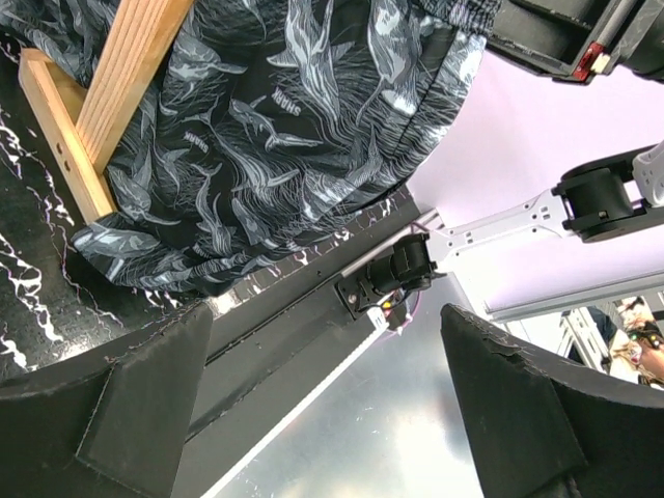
The spot at (355, 437) — depth? A rough figure will do.
Answer: It's 0.61 meters away.
The spot at (291, 22) — depth? A rough figure will do.
Answer: It's 0.24 meters away.
The spot at (623, 391) — depth? A rough figure will do.
Answer: It's 0.07 meters away.
The spot at (460, 258) — depth? A rough figure will do.
Answer: It's 0.60 meters away.
